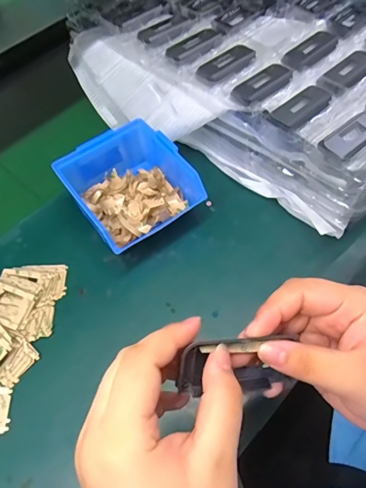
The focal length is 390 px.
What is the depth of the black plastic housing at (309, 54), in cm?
48.2
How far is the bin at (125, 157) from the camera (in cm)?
45.2
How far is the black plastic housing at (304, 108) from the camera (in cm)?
43.1
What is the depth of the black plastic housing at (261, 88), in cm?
45.4
